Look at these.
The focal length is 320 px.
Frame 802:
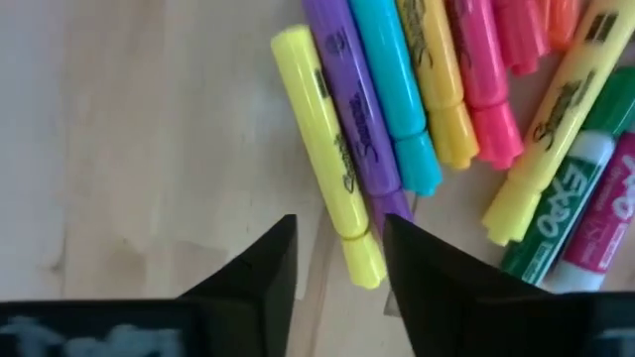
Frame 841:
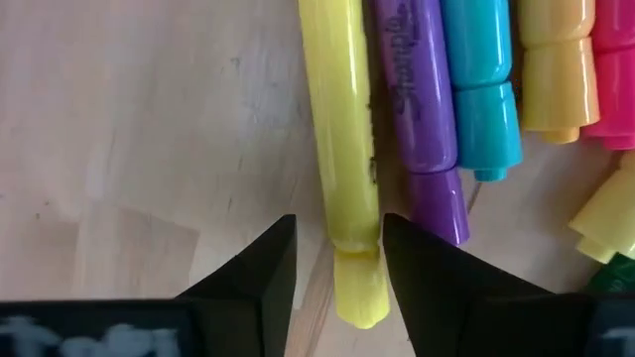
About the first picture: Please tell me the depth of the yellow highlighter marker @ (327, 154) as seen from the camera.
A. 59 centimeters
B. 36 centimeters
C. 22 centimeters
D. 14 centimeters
D
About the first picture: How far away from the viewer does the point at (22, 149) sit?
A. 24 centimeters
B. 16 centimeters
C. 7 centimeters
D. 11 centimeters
B
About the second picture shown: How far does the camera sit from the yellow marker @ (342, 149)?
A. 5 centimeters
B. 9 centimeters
B
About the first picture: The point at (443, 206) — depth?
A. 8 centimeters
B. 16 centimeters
B
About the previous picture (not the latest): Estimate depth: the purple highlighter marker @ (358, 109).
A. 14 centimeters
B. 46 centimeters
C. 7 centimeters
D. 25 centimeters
A
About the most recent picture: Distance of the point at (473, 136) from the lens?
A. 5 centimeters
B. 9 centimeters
B
